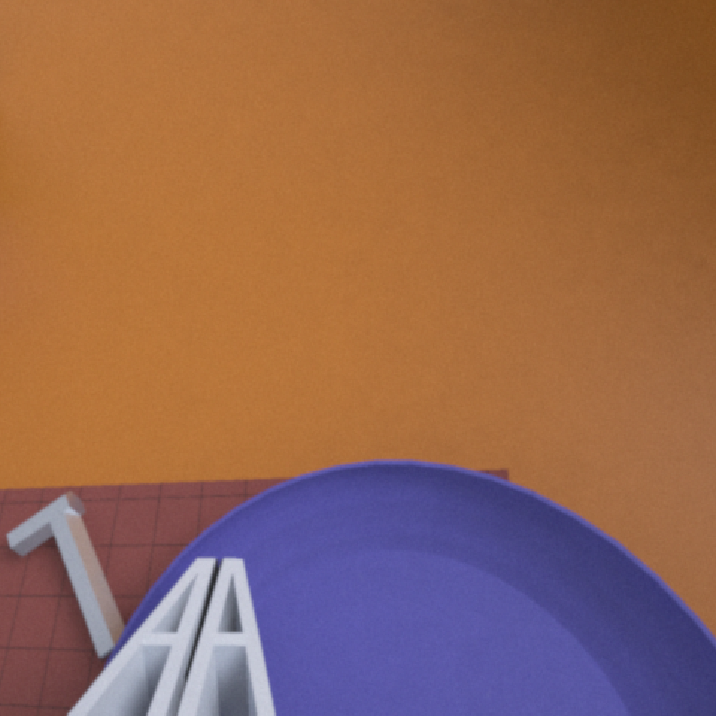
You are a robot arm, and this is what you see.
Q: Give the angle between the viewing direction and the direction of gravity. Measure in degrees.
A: 27°
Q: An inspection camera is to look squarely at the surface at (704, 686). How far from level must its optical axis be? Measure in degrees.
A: 49°
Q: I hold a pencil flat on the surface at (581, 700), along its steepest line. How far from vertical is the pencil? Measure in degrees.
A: 90°
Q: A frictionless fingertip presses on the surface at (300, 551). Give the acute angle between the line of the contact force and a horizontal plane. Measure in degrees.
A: 64°
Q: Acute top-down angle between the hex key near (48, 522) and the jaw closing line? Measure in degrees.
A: 57°
